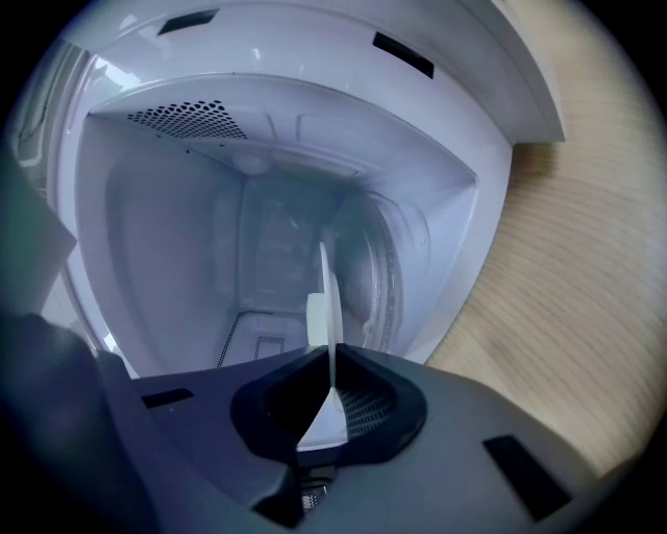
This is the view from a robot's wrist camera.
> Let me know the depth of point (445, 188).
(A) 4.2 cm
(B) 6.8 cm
B
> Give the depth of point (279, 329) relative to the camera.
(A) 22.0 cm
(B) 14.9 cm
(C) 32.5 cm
C
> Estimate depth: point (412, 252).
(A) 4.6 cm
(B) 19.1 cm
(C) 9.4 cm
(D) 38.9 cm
C
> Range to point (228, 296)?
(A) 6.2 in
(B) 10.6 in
B
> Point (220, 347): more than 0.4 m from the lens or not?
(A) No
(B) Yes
A
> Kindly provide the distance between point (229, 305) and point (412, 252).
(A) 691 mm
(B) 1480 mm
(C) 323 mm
C
